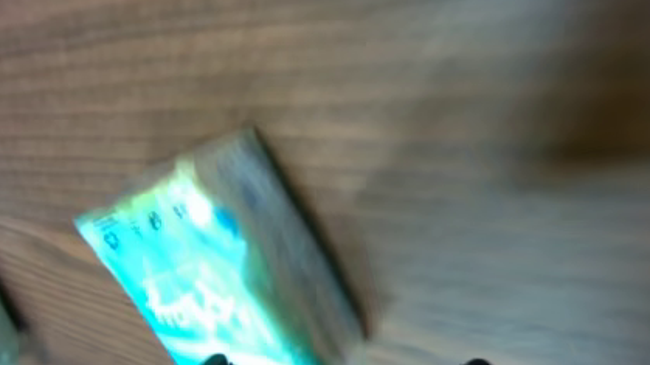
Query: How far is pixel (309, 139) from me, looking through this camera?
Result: 5.2 inches
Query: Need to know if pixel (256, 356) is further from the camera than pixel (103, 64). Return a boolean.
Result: false
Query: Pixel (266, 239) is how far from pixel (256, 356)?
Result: 1.2 inches
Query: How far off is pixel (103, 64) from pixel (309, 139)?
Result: 2.7 inches
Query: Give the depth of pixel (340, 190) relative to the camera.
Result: 5.2 inches
